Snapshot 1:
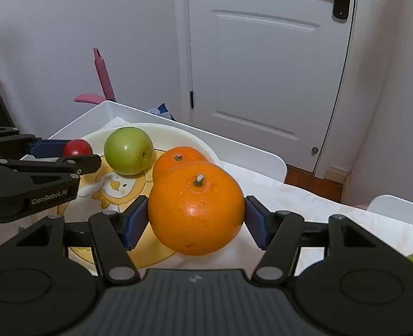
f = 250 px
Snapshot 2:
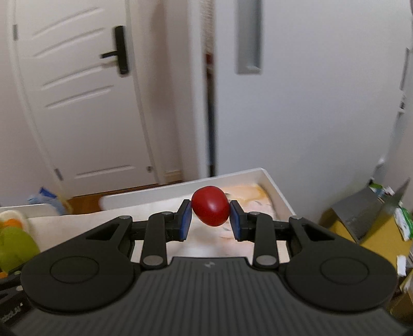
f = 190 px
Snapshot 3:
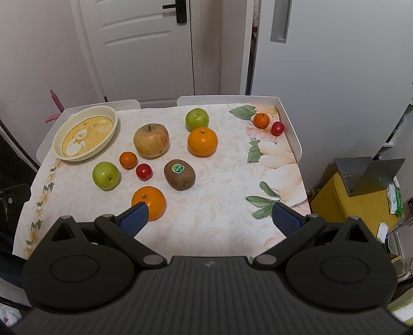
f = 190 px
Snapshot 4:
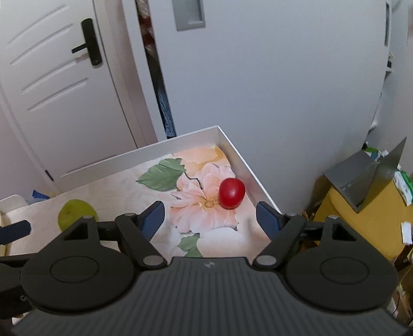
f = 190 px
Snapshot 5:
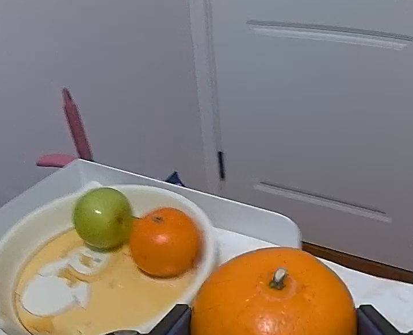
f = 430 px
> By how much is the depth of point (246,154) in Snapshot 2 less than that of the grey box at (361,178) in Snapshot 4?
188 millimetres.
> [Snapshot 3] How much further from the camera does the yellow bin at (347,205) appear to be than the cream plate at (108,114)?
176 millimetres.
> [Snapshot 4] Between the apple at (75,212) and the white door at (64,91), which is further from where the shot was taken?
The white door.
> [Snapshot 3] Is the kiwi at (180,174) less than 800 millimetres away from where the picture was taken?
Yes.
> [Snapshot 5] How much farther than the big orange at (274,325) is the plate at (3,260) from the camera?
234 millimetres.
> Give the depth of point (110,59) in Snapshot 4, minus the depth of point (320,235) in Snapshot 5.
-620 millimetres.
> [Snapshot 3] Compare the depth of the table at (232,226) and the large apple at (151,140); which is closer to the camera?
The table.
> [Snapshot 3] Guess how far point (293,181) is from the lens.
352 millimetres.
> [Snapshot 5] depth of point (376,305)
291 millimetres.
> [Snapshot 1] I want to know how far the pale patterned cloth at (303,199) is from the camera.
257 millimetres.
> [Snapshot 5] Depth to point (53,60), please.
948 millimetres.
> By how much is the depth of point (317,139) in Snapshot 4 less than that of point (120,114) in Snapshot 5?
647 millimetres.
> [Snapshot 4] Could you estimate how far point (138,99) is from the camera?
1027 millimetres.
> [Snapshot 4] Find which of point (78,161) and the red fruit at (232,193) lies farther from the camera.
Point (78,161).
